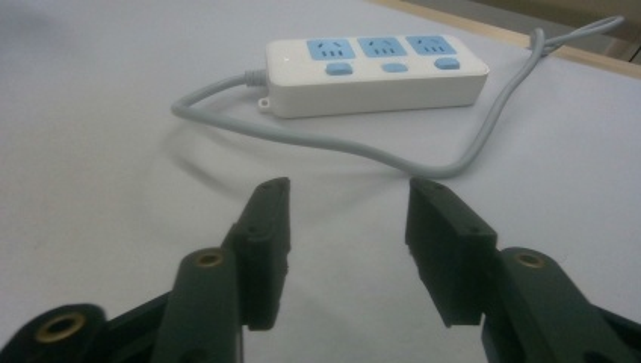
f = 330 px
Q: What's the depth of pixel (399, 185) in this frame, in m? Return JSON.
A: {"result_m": 0.203}
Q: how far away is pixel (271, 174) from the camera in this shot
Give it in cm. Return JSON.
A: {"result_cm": 20.4}
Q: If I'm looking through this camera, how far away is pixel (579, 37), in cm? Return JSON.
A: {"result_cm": 32.8}
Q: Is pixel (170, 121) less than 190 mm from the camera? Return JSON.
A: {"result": false}
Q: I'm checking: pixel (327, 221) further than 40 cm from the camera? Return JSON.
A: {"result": false}
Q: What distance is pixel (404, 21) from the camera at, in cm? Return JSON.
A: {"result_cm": 37.7}
